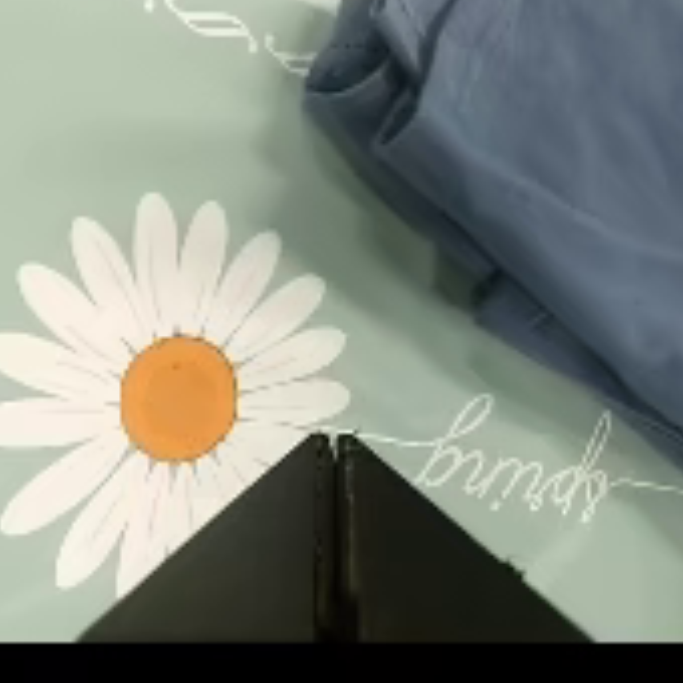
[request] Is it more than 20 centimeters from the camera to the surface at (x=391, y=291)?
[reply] yes
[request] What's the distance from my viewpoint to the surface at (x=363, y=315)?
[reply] 32.2 centimeters
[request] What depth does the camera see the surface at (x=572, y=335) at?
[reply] 36.6 centimeters
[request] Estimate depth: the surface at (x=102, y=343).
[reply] 27.3 centimeters
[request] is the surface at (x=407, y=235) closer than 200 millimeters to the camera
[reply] no
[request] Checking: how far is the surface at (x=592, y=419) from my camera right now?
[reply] 38.3 centimeters
